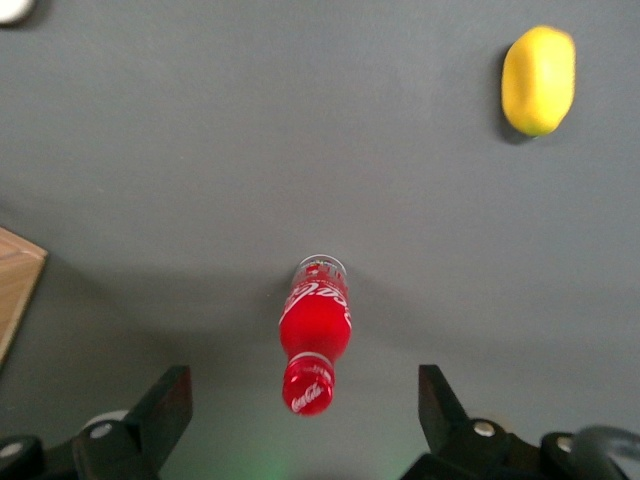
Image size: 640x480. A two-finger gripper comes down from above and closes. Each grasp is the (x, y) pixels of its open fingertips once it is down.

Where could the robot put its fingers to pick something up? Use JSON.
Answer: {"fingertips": [[490, 119], [574, 39]]}

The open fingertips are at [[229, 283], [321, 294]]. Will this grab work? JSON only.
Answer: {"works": false, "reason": "misses"}

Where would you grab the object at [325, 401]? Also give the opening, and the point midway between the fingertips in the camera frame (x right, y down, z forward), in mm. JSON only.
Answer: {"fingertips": [[266, 358], [352, 363]], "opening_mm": 47, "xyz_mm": [-8, 65, 208]}

